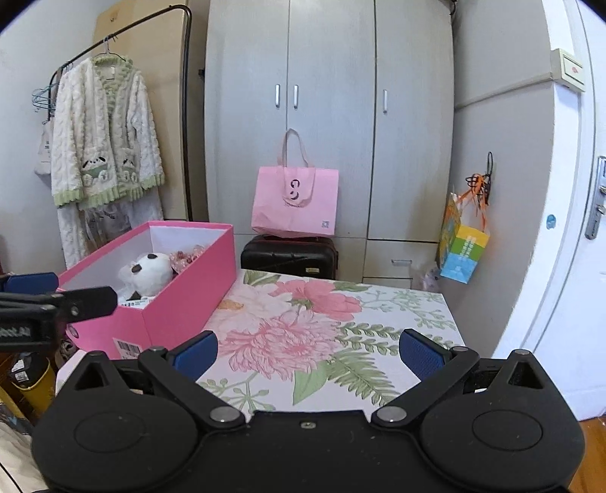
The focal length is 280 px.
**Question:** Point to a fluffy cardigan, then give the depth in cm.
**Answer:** (103, 137), 80.4cm

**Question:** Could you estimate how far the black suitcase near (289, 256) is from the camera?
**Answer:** ~101.6cm

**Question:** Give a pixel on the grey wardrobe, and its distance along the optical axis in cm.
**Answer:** (329, 113), 99.0cm

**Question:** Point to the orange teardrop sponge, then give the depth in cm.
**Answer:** not in view

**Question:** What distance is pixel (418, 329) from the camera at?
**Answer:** ~42.2cm

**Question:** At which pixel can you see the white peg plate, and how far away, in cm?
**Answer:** no white peg plate visible

